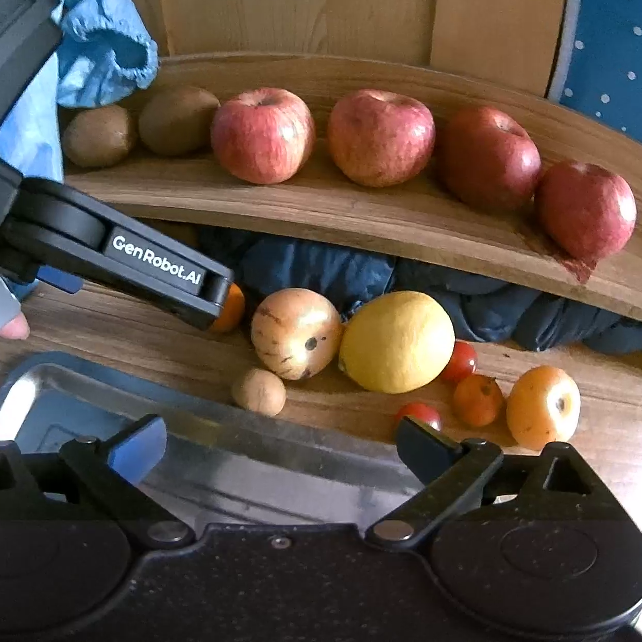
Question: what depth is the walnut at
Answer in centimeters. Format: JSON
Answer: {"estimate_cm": 20.0}

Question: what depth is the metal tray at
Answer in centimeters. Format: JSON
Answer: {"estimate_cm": 19.8}

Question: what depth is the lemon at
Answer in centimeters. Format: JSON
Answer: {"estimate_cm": 18.5}

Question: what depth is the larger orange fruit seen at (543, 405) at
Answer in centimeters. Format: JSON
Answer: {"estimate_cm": 16.8}

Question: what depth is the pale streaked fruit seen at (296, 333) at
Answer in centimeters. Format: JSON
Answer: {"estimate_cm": 19.5}

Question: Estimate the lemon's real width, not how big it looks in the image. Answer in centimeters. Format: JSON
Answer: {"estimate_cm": 5.4}

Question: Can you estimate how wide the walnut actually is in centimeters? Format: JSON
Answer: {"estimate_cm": 2.8}

